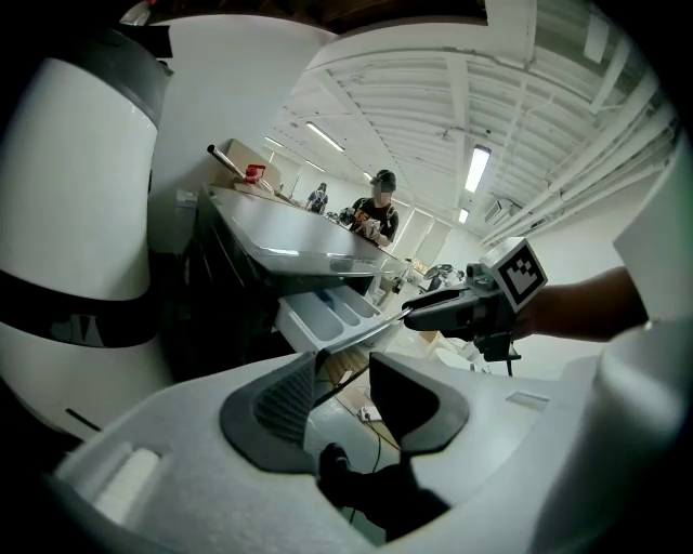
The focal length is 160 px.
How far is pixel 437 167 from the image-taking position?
2.756m

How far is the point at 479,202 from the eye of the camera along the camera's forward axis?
290.6cm

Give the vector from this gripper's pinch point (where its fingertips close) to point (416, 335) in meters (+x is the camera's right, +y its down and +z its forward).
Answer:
(1.245, 1.037, 2.560)

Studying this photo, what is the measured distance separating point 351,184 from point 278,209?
16.663 feet

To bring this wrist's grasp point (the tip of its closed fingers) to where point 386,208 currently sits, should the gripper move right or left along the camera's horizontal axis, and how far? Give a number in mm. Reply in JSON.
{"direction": "right", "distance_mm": 362}

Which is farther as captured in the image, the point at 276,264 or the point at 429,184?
the point at 429,184

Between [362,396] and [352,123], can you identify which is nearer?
[362,396]

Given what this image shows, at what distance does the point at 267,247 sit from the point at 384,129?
353.5 cm

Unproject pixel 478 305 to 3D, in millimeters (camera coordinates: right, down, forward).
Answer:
(169, 40, 174)

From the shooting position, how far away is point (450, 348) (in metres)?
1.925

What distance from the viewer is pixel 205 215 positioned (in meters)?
0.287

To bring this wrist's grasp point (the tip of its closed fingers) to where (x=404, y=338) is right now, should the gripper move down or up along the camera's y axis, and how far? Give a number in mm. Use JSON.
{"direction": "down", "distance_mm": 972}

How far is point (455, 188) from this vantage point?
2.867 meters

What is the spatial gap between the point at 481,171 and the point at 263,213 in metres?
2.582

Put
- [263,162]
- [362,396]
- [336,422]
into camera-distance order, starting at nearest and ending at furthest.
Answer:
[336,422] < [362,396] < [263,162]

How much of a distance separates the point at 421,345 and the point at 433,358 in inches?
38.91

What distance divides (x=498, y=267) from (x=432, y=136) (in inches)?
120.57

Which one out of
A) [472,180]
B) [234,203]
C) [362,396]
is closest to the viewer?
[234,203]

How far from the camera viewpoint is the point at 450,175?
275.2 centimetres

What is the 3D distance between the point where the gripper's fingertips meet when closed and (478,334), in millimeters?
201

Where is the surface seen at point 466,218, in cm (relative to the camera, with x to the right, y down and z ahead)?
(321.4, -151.6, 366.2)

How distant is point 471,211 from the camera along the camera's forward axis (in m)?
3.519

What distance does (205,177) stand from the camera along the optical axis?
94.7 centimetres

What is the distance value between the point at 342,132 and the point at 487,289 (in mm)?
4465

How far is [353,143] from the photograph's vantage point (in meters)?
3.486

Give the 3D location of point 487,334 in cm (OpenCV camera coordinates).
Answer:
(19.6, 8.3, 17.6)

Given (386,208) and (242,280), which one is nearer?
(242,280)
